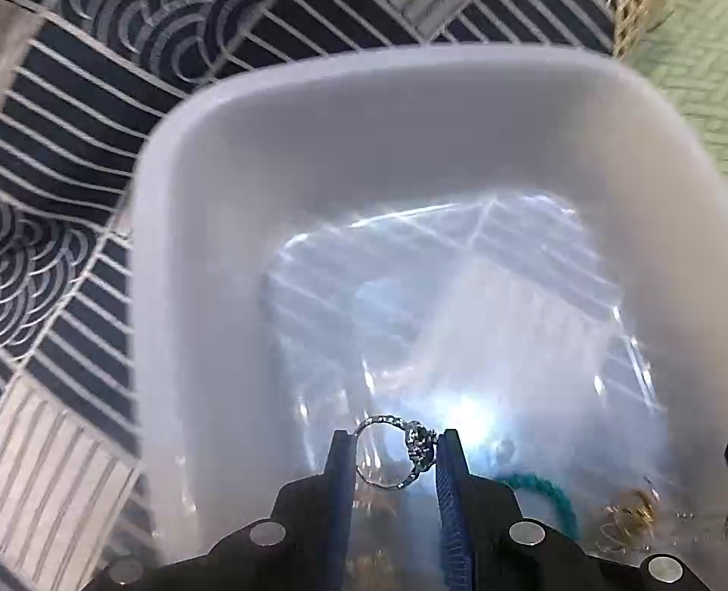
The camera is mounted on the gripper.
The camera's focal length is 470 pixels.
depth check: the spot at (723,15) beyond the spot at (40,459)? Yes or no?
yes

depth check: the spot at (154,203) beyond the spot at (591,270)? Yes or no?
no

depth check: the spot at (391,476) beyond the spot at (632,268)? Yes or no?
no

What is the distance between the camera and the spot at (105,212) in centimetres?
~18.8 cm

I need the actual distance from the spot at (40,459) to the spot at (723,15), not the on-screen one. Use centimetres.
~42.8 cm

